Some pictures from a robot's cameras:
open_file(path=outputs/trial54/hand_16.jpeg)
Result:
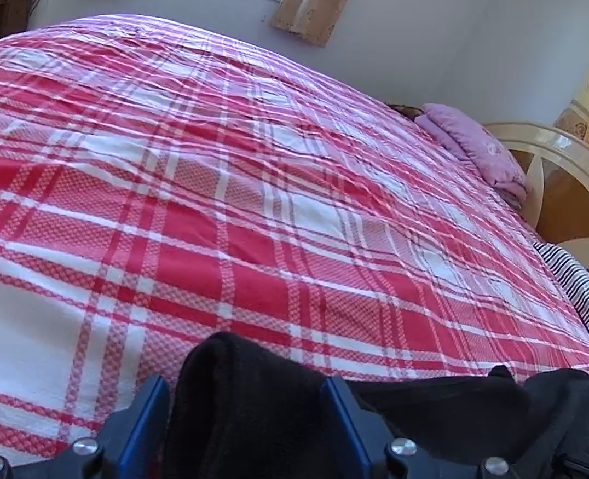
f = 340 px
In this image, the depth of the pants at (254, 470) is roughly 0.090 m.
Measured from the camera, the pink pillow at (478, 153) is 1.240 m away.
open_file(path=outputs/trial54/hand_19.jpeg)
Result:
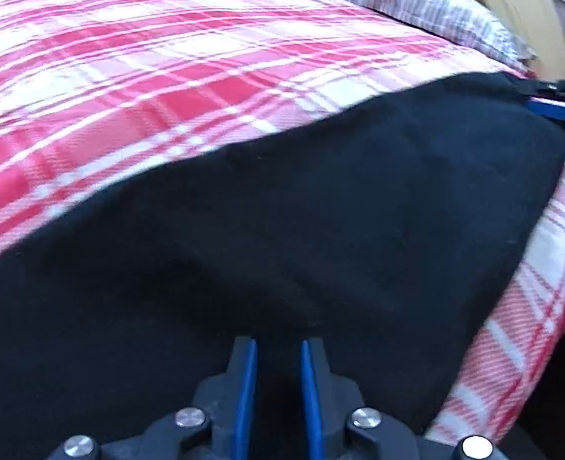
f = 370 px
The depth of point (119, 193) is 0.139 m.
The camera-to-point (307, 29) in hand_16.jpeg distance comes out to 1.788 m.
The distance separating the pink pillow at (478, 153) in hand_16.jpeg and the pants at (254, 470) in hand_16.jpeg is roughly 1.474 m.
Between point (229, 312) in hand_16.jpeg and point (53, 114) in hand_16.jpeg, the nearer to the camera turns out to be point (229, 312) in hand_16.jpeg.
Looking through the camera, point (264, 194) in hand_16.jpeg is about 0.257 m away.
